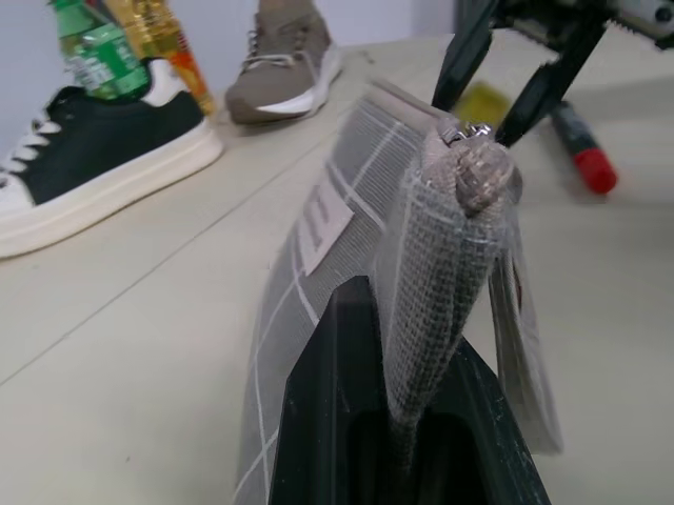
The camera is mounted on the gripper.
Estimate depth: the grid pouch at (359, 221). about 12 cm
